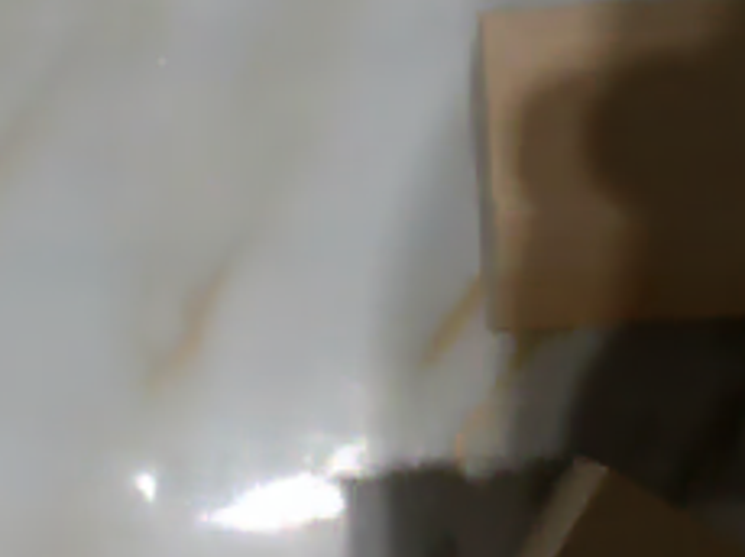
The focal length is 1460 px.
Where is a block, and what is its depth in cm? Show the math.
Location: (655, 95)
Endpoints: (644, 2), (664, 319)
Size in pixels = sqrt((664 - 644)^2 + (319 - 2)^2) = 318 px
Real size: about 5.7 cm
Distance from the camera = focal length * real size / size in pixels = 1460 * 5.7 / 318 = 26.2 cm
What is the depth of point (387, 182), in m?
0.325
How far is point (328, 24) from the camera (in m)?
0.325
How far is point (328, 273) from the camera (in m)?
0.325
